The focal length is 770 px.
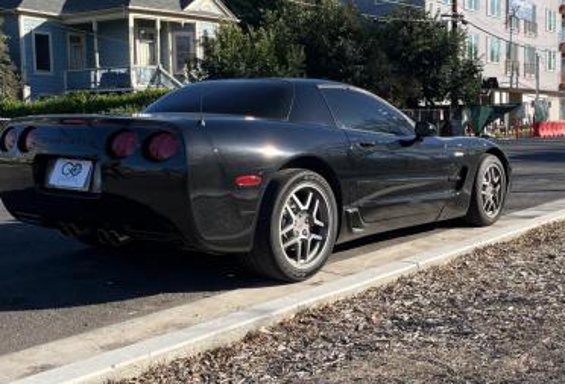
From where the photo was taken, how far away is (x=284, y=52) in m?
29.5

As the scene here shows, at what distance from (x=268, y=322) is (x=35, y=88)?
3494cm

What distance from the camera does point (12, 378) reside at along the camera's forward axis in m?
3.47

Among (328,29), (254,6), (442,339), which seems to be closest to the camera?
(442,339)

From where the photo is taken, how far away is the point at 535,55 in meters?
54.9

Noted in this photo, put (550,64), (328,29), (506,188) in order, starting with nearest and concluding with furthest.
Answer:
(506,188), (328,29), (550,64)

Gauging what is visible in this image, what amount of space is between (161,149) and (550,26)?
58.4m

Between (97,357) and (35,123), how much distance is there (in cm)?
207

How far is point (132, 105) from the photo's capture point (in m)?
28.0

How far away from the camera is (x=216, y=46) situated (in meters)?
28.4

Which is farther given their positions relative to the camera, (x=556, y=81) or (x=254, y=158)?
(x=556, y=81)

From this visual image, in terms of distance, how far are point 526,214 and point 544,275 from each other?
2835 millimetres

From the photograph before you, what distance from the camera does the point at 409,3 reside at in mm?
40351

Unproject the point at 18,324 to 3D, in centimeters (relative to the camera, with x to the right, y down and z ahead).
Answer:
(-146, 73, 442)

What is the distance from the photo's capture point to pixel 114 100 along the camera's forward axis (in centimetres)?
2800

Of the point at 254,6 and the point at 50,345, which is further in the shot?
the point at 254,6

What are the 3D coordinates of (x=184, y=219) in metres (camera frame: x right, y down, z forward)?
(-0.56, 0.16, 4.51)

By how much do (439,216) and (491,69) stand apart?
4469 cm

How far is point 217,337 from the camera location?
12.9 ft

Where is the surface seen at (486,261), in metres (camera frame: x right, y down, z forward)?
(1.56, 0.54, 5.80)

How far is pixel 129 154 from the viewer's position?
4552 millimetres

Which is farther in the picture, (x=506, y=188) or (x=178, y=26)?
(x=178, y=26)

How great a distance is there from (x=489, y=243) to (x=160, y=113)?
2.92 m
